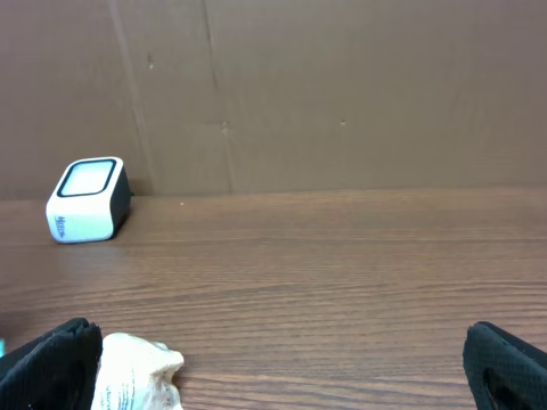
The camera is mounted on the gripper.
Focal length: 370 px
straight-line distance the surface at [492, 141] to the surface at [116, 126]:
60.9 centimeters
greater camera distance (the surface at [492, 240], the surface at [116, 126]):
the surface at [116, 126]
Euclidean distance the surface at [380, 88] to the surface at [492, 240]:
26.7 centimeters
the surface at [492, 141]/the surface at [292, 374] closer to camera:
the surface at [292, 374]
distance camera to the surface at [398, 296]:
37.0 centimeters
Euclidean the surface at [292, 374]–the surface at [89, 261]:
32.4 centimeters
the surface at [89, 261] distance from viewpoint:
49.1 centimeters
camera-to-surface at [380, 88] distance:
54.6 centimeters
